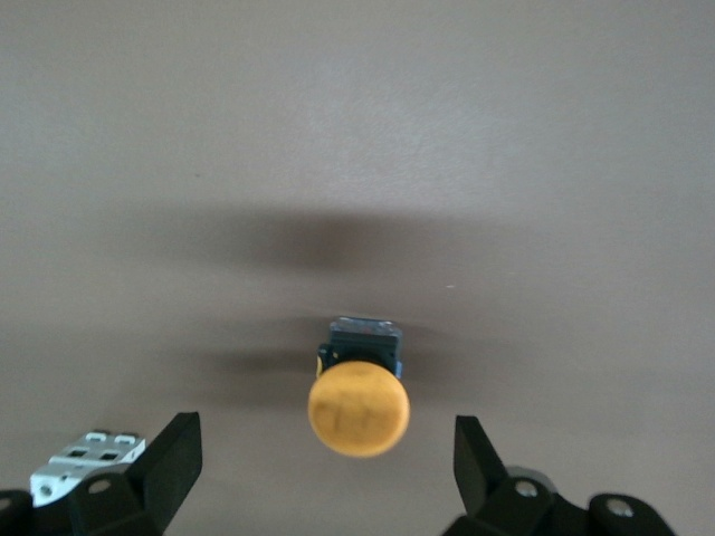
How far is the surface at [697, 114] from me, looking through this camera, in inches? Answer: Roughly 8.5 inches.
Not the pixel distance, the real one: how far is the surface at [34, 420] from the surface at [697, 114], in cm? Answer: Roughly 39.8 centimetres.
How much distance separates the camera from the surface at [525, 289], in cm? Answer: Roughly 23.3 centimetres.
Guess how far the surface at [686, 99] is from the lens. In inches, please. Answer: Roughly 8.5 inches.
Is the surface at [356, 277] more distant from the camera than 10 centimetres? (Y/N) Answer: Y.
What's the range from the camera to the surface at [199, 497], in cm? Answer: Roughly 25.6 centimetres.
